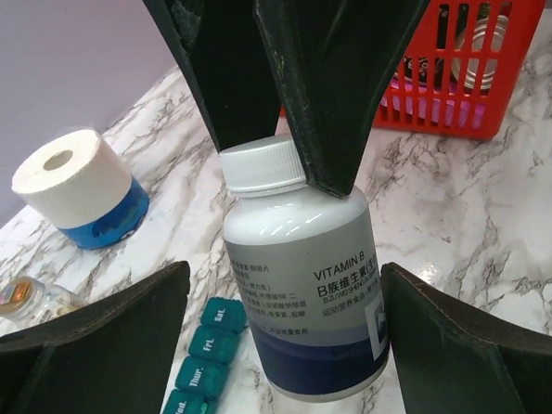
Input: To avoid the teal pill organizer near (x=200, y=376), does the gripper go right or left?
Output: Right
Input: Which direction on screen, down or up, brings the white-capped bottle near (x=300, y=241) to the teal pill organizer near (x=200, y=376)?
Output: Down
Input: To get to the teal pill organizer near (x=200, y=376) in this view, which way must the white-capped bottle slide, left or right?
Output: Left
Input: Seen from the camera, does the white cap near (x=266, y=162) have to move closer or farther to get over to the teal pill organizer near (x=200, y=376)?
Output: Farther
